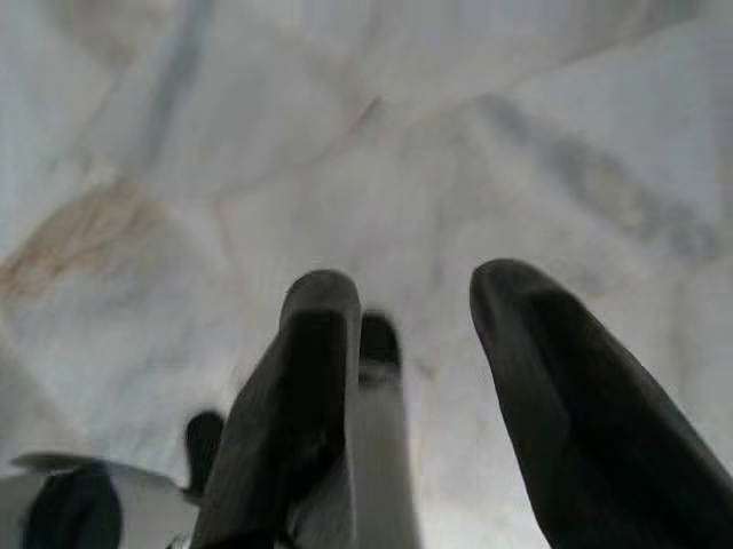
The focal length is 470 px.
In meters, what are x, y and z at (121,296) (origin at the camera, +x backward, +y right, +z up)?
(-0.675, -0.361, -0.038)

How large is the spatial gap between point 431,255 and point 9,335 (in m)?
0.640

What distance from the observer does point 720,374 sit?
60.7cm

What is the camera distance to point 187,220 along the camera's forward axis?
671mm

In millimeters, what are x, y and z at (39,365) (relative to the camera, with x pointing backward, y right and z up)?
(-681, -488, -141)

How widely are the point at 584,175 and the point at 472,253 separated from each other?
187 millimetres

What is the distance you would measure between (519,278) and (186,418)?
0.672 meters

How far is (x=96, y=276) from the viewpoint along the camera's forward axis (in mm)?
680

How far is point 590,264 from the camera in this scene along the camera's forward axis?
623mm

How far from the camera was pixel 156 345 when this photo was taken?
26.24 inches

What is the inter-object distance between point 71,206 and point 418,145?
1.726 ft

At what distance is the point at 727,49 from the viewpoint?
63.8 cm

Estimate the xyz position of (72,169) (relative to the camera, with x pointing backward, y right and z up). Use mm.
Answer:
(-692, -446, 153)

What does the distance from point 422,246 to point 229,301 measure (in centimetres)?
28.6

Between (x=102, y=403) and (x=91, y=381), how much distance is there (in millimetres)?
36

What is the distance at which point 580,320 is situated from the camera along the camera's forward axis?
0.071 meters

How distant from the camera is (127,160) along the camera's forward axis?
26.94 inches

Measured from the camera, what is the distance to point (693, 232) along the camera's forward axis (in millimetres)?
614
